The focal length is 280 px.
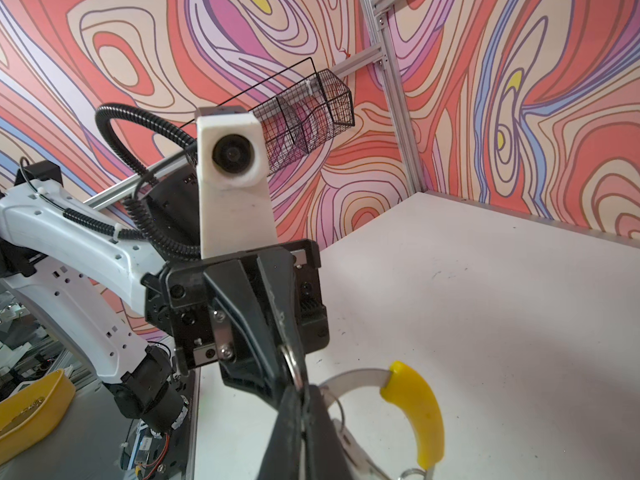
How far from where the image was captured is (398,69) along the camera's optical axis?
29.80 inches

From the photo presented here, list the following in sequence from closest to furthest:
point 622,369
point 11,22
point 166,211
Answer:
point 166,211 < point 622,369 < point 11,22

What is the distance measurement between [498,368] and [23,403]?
1.057 metres

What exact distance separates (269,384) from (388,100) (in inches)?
32.65

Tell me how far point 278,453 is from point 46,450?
2.748 feet

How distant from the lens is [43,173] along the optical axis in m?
0.287

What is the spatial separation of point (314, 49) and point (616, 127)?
58.2 centimetres

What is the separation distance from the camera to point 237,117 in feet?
0.460

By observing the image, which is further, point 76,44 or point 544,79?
point 76,44

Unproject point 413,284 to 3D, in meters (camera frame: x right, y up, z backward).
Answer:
(0.174, -0.080, -0.549)

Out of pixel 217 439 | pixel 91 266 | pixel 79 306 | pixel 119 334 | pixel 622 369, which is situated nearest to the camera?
pixel 91 266

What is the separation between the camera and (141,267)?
0.861 feet

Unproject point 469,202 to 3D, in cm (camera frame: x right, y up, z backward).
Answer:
(36.1, 8.4, -71.6)

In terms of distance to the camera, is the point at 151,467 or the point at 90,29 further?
the point at 90,29

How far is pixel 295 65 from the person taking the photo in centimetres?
67.0

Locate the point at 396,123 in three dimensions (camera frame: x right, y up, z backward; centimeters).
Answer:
(21.2, 30.8, -81.5)

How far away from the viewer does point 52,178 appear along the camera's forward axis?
0.301 meters

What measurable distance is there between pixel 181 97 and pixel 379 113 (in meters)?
0.513

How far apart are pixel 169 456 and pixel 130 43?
741mm

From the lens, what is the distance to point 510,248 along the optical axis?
20.88 inches

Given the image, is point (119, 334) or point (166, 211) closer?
point (166, 211)

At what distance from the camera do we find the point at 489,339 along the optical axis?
1.326ft

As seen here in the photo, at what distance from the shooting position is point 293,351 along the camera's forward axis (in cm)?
10.6
